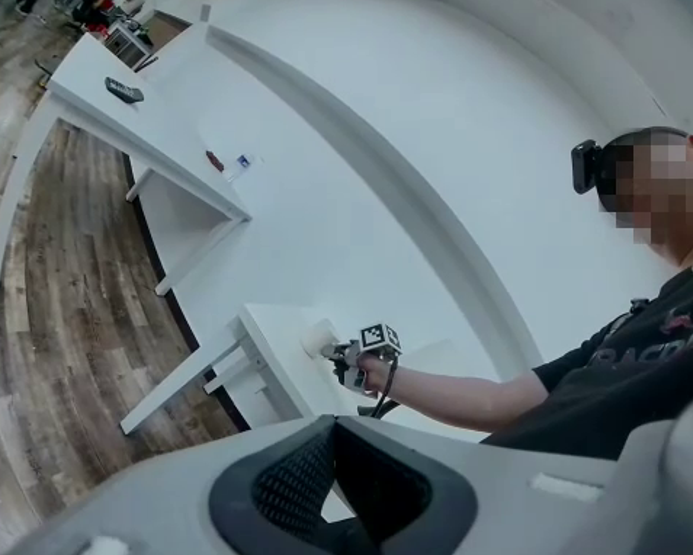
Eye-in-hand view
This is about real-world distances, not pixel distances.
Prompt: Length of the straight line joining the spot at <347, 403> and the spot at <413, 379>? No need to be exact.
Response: 259 millimeters

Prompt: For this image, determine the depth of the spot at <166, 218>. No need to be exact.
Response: 1148 millimeters

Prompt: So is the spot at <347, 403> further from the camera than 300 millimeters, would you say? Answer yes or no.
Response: Yes

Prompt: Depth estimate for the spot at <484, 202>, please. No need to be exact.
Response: 842 millimeters

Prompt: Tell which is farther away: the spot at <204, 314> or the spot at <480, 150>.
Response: The spot at <204, 314>

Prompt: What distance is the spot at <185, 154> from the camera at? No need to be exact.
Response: 708 millimeters

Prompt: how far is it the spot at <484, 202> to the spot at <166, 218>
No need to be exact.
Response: 1732 millimeters

